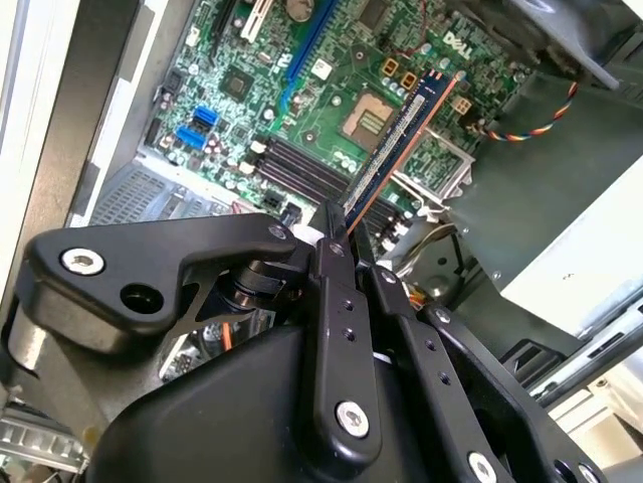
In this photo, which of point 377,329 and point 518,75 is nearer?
point 377,329

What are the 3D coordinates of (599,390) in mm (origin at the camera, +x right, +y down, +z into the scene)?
(352, 189, 497)

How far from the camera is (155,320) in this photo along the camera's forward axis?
0.215 feet

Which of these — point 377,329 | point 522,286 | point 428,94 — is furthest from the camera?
point 522,286

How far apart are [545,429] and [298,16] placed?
0.295m

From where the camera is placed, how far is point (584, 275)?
0.803ft

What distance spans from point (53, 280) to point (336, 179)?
0.302m

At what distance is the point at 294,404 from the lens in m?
0.069

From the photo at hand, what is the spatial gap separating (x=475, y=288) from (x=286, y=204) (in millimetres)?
221

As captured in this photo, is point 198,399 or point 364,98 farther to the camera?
point 364,98

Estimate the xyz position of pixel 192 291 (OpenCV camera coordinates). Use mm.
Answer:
(-29, 11, 90)

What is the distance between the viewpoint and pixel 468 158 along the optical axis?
0.329m

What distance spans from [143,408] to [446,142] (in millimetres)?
316

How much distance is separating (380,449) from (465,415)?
0.023m

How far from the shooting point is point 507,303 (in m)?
0.372

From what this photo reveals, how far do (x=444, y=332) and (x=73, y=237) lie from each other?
0.293 ft

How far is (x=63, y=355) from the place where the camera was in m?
0.065

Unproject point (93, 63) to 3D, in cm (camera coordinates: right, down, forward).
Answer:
(-9.5, -7.4, 16.5)

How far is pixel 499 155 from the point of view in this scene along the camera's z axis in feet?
1.040

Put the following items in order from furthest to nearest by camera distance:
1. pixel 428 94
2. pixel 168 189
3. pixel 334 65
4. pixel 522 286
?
pixel 168 189
pixel 334 65
pixel 522 286
pixel 428 94

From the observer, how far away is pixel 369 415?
0.215ft

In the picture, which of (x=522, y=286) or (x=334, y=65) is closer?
(x=522, y=286)

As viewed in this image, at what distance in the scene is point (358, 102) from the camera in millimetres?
324
